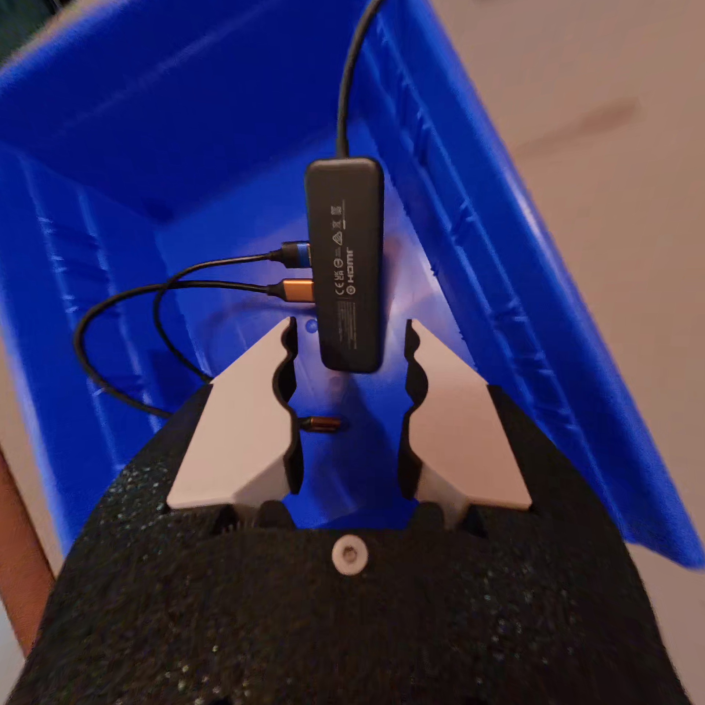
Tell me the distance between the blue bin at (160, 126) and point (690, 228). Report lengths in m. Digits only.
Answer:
0.324
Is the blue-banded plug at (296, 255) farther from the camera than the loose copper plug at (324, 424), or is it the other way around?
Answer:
loose copper plug
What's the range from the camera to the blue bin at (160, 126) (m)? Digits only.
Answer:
0.177
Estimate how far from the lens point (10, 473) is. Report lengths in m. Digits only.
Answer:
0.257
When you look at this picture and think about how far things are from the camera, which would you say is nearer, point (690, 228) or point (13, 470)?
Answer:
point (690, 228)
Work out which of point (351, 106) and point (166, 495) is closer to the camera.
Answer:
point (166, 495)
